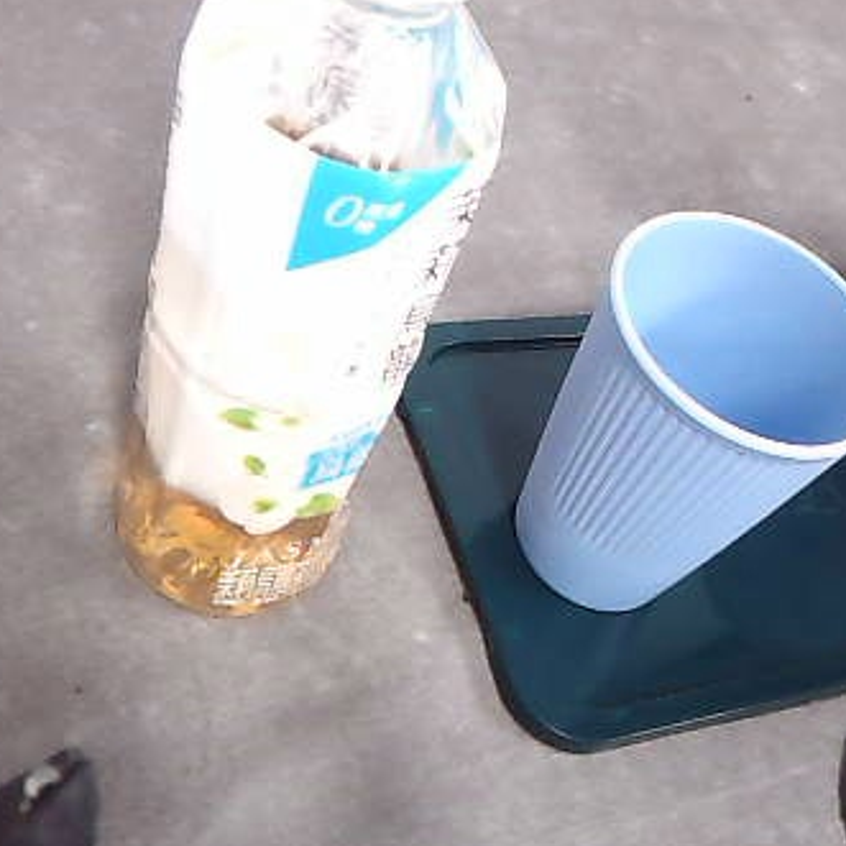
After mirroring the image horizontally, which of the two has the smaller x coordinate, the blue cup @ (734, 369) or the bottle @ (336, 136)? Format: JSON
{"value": "the blue cup"}
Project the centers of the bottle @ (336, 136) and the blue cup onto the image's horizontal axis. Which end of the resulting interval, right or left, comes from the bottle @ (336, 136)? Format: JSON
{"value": "left"}
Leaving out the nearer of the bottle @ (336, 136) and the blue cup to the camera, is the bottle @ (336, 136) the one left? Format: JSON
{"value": "no"}
